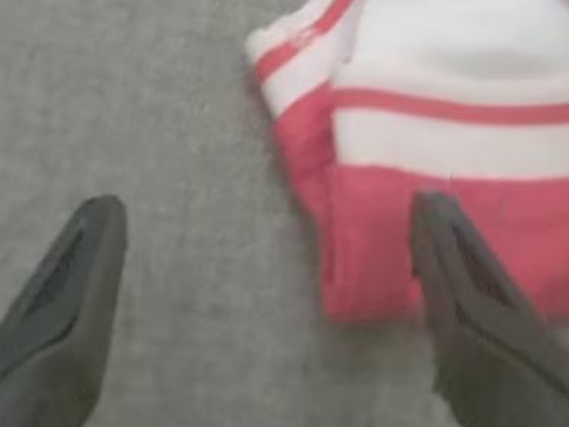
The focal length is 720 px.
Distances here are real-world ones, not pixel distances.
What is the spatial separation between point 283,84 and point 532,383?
6.6cm

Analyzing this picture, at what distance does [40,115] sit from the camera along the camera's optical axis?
0.11m

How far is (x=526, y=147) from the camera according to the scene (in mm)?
120

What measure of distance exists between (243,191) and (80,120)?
2.9 cm

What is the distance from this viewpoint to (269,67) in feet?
0.41

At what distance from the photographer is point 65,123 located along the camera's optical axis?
0.12m

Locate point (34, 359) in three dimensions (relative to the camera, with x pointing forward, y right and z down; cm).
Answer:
(7.5, -2.6, 1.5)

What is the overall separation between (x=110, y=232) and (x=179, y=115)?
3.3 centimetres

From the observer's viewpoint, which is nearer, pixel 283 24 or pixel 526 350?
pixel 526 350

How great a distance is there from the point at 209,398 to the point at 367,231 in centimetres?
3.4

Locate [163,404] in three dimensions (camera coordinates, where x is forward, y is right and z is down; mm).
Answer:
(107, -18, 27)

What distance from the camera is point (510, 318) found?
0.08m

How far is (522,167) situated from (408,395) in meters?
0.04

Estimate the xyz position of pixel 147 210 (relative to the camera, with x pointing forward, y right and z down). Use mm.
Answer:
(114, -22, -1)

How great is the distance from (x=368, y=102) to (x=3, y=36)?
62mm

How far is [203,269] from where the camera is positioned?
11.4cm

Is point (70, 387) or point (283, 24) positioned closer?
point (70, 387)

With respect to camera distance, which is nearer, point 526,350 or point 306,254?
point 526,350

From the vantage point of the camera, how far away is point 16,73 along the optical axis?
115 millimetres

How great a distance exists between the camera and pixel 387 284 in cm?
11.4

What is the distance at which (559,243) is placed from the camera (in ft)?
0.40
